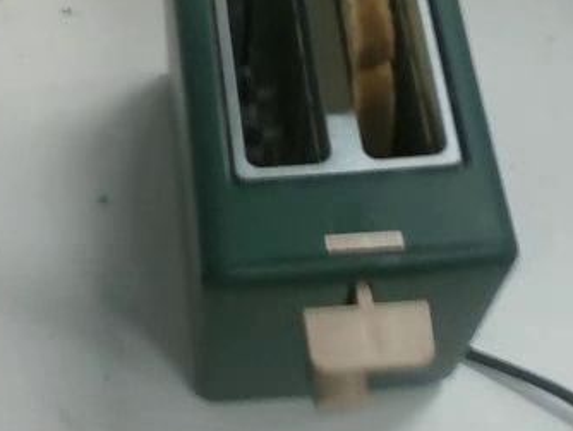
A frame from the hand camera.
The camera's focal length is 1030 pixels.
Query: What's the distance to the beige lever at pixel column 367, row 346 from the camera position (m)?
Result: 0.411 m
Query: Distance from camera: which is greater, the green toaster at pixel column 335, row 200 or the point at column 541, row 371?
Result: the point at column 541, row 371
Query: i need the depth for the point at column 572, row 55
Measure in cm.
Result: 66.4 cm
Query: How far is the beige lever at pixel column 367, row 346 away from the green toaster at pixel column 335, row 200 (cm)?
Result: 6.1 cm
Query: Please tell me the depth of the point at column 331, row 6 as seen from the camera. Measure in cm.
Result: 47.4 cm
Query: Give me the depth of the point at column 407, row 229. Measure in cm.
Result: 42.0 cm
